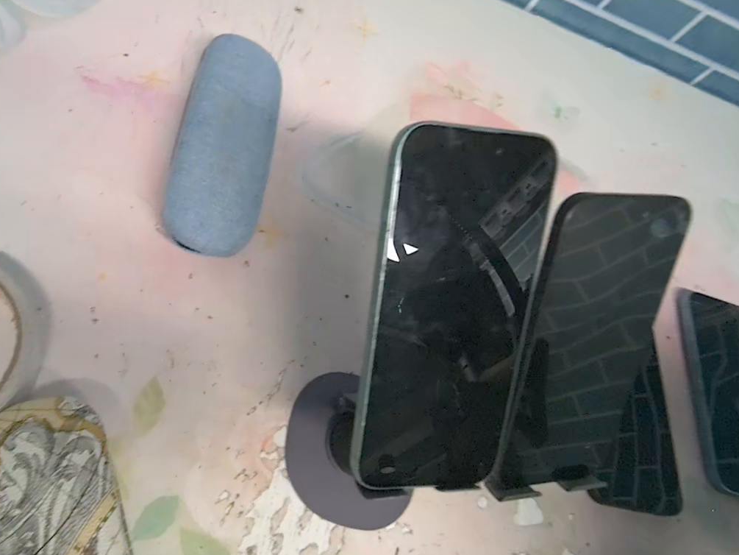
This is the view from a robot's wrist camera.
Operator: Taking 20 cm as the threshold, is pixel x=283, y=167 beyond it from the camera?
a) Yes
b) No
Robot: a
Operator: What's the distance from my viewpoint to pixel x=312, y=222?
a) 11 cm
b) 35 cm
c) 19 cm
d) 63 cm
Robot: b
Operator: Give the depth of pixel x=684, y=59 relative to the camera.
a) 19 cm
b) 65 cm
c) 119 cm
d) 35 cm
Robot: b
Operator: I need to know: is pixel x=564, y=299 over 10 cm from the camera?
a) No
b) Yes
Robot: b
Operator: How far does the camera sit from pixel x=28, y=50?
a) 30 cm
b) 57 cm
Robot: a
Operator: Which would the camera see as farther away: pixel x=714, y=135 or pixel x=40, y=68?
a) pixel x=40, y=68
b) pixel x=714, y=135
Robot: b
